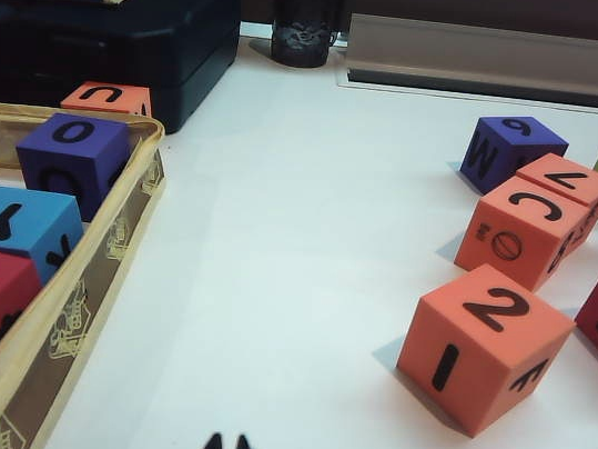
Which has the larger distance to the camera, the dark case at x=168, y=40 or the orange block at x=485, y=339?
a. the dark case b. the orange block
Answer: a
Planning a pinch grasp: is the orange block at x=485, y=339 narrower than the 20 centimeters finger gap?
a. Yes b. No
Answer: a
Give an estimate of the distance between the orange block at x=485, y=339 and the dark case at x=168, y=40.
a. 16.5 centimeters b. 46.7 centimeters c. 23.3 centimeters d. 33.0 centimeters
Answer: d
